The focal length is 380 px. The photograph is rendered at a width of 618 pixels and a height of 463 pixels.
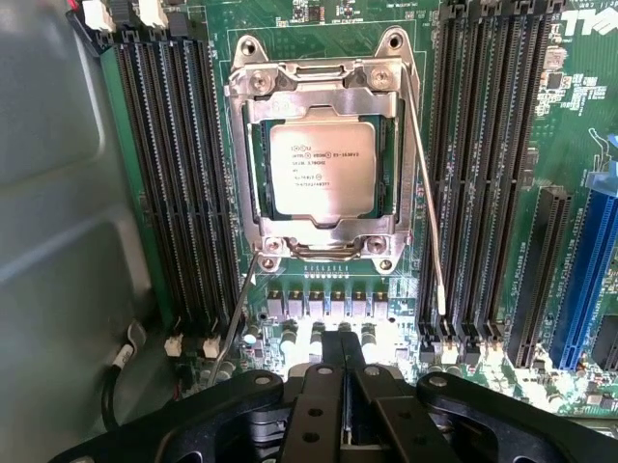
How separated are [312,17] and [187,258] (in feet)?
0.393

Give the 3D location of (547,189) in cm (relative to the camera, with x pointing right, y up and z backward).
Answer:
(10.1, 2.0, -15.8)

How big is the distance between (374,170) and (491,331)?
98mm

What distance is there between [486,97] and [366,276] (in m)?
0.093

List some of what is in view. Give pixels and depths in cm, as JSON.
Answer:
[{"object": "motherboard", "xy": [223, 19], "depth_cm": 14.6}, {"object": "cpu", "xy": [321, 172], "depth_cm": 15.9}]

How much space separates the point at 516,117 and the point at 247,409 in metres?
0.142

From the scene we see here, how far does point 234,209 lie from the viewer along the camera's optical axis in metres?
0.179

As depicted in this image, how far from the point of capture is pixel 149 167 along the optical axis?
0.561ft

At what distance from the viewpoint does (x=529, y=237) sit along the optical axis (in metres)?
0.171

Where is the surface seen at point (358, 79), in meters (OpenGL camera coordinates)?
(0.019, 0.061, -0.147)

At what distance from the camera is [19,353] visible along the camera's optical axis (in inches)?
4.91

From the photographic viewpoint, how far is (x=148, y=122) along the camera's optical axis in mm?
163

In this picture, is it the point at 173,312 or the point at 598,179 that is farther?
the point at 173,312

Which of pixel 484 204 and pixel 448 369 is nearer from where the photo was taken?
pixel 484 204

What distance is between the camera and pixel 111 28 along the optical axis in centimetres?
13.7

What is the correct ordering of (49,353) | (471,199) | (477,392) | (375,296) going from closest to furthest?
1. (477,392)
2. (49,353)
3. (471,199)
4. (375,296)

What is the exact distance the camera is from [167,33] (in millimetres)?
138

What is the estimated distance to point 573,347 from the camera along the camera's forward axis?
0.589ft
